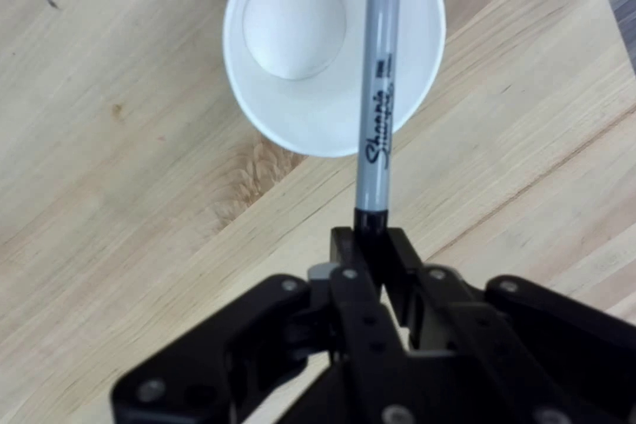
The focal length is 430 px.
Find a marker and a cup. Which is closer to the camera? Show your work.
Marker: at (377, 129), depth: about 15.2 cm
Cup: at (318, 118), depth: about 21.2 cm
Depths: 15.2 < 21.2
Closer to the camera: marker
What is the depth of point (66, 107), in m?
0.265
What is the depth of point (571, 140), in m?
0.335
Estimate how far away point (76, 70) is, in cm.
25.6
